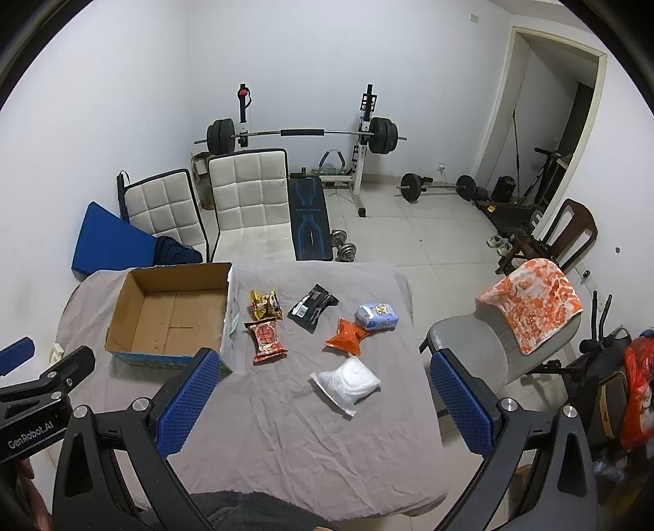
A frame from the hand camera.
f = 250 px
Query: is the point at x=399, y=123 closer than 3 ft to the camera
a) No
b) Yes
Result: a
Query: Calculate the distance from the point at x=184, y=214 to the point at x=403, y=421.
a) 4.1 ft
b) 2.3 ft
Result: a
Query: How far is the point at x=403, y=421 from me, looking through this camera?
a) 0.8 ft
b) 1.6 ft
Result: b
